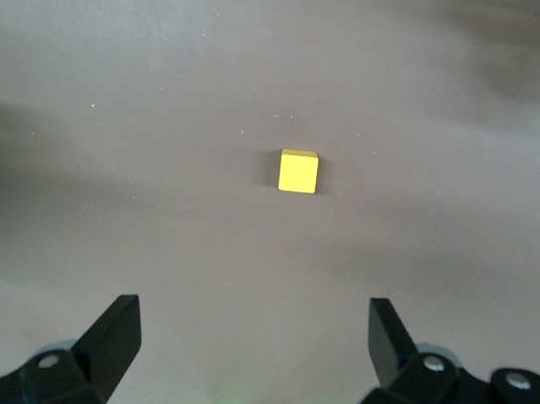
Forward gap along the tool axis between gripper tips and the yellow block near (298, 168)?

36.7 cm

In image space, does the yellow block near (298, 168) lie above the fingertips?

yes

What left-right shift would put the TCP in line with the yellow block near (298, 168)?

3.3 cm right

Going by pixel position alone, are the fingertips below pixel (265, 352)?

no

